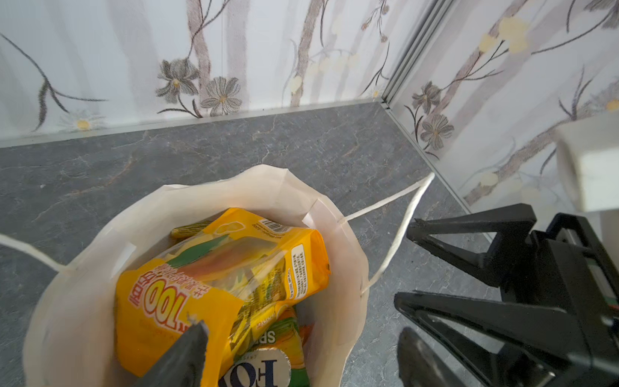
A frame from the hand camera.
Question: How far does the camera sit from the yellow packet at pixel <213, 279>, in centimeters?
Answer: 18.5 cm

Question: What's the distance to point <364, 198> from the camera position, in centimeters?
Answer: 61.9 cm

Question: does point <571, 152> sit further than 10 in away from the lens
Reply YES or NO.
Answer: NO

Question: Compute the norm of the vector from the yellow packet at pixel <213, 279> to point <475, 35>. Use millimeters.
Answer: 836 mm

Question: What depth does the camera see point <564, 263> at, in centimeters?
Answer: 14.3 cm

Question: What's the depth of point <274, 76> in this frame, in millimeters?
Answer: 649 mm

